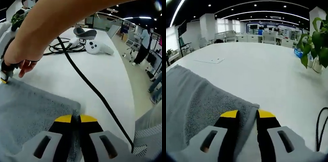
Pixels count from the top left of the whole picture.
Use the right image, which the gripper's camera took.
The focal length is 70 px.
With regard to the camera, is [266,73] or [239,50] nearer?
[266,73]

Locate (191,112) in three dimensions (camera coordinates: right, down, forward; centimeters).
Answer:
(-11.9, 7.0, 10.8)

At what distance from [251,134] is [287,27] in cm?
682.9

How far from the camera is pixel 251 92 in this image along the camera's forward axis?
16.5 cm

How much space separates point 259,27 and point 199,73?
5959 mm

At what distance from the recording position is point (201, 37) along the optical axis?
3368 mm

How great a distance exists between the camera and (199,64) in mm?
305

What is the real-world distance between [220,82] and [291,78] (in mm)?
217

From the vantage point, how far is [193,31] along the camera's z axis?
2759mm

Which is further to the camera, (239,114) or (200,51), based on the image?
(200,51)

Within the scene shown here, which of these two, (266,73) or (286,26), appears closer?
(266,73)

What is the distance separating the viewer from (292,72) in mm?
225

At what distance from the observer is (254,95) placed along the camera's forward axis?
156 millimetres

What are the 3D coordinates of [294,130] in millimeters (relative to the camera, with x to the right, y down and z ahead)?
(86, 90, 84)

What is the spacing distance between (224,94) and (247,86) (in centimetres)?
6.2

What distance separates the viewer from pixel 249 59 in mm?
311

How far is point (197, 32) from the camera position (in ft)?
10.09
